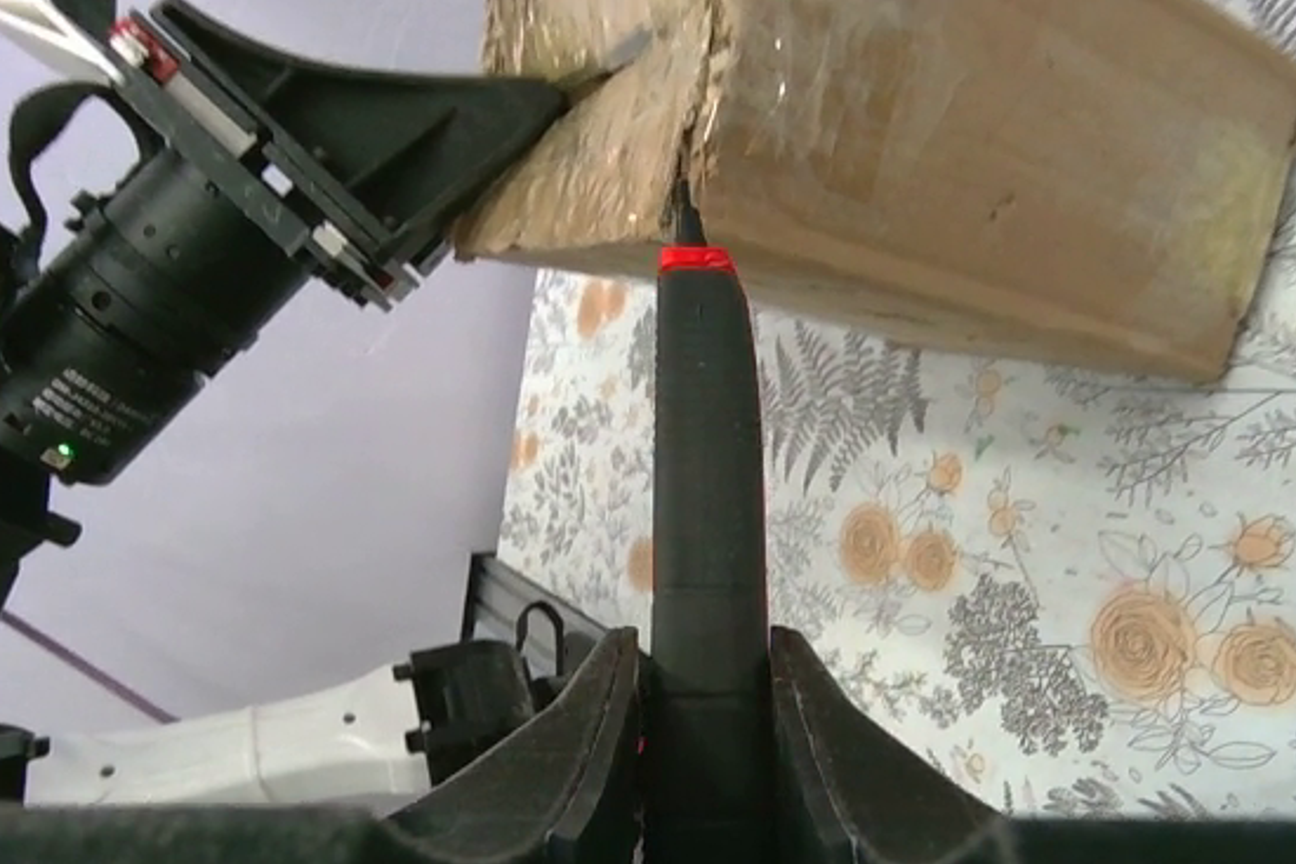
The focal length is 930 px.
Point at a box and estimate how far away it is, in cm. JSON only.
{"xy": [1026, 156], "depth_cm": 24.2}
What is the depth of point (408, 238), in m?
0.295
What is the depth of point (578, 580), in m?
0.704
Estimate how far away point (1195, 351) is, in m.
0.300
